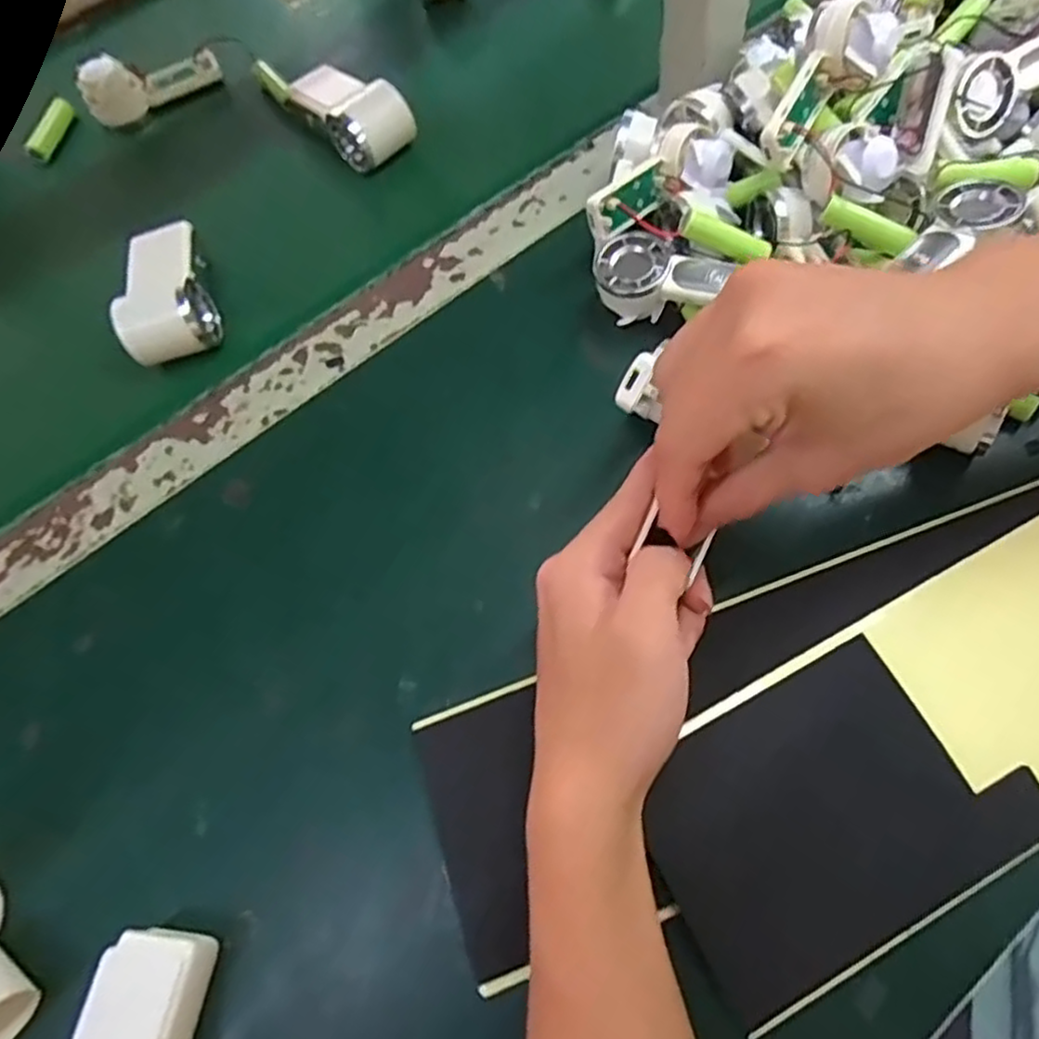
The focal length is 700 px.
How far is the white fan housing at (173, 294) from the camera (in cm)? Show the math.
Endpoints: (139, 234), (179, 360)
Real span ~ 7.8 cm
Span in the image = sqrt((179 - 139)**2 + (360 - 234)**2) = 132 px
Depth = focal length * real span / span in the image = 700 * 7.8 / 132 = 41.4 cm
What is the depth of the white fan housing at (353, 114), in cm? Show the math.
Endpoints: (313, 69), (396, 156)
Real span ~ 8.0 cm
Span in the image = sqrt((396 - 313)**2 + (156 - 69)**2) = 120 px
Depth = focal length * real span / span in the image = 700 * 8.0 / 120 = 46.7 cm
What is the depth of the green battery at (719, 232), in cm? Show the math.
Endpoints: (683, 214), (768, 258)
Real span ~ 5.0 cm
Span in the image = sqrt((768 - 683)**2 + (258 - 214)**2) = 96 px
Depth = focal length * real span / span in the image = 700 * 5.0 / 96 = 36.5 cm
